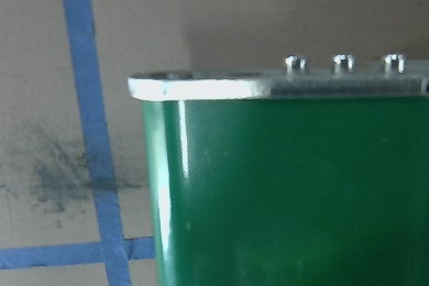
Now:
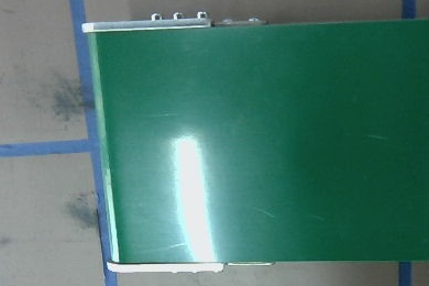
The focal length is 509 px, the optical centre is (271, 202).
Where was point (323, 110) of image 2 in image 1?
out of view
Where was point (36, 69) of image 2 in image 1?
out of view
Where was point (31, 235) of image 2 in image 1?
out of view
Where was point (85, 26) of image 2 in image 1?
[142, 86]
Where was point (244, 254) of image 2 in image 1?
out of view
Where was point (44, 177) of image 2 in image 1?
out of view
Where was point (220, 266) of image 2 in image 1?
out of view
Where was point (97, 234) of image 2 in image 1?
out of view
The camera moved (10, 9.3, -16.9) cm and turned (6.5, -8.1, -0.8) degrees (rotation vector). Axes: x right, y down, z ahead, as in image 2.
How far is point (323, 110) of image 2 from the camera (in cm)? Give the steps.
Match in image 1: out of view, so can't triangulate
Depth by eye ~ 31.8 cm
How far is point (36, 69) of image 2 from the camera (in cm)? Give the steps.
Match in image 1: out of view, so can't triangulate
Depth by eye ~ 39.0 cm
